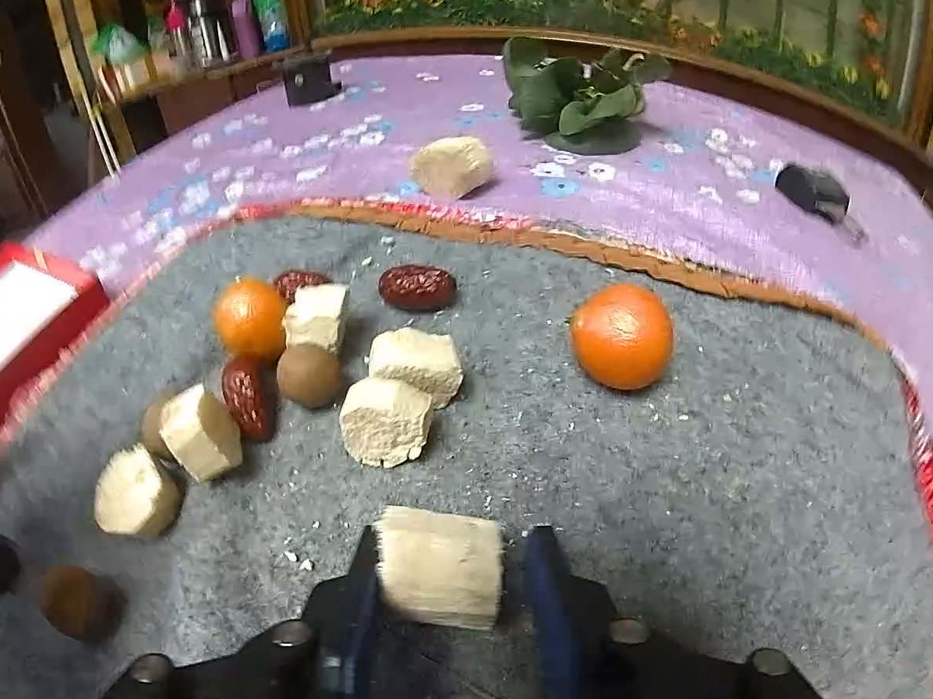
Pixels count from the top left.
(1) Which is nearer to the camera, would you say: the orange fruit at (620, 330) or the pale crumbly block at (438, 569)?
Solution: The pale crumbly block
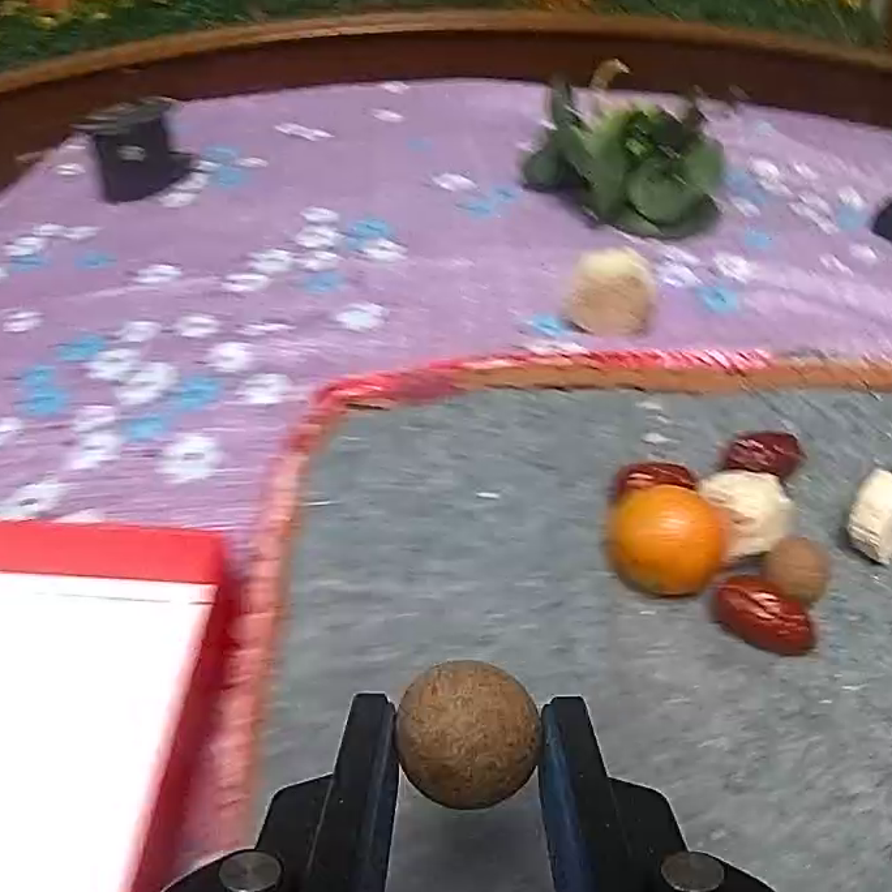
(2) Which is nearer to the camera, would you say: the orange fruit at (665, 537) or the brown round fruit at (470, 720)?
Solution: The brown round fruit
